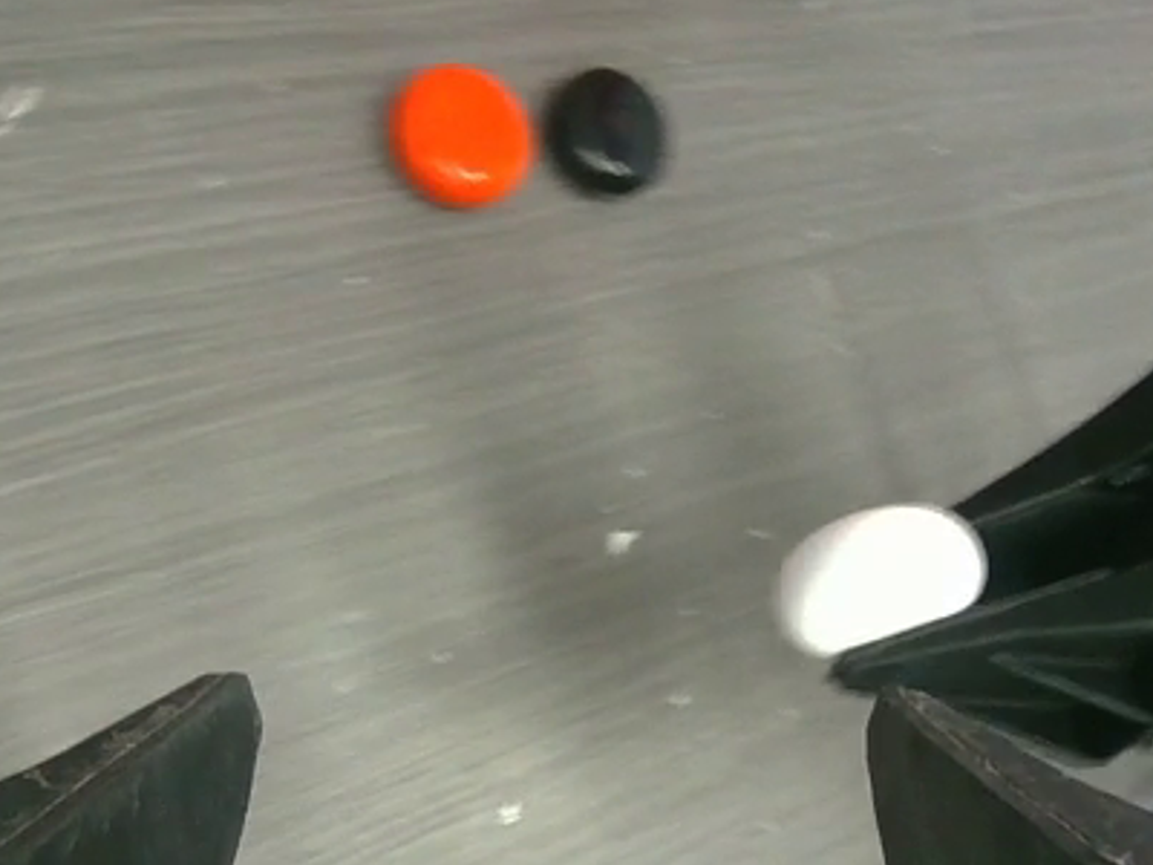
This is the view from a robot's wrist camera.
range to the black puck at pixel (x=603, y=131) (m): 0.418
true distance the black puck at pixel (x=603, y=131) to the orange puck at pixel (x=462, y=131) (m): 0.058
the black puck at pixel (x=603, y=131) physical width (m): 0.046
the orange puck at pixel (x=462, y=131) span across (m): 0.050
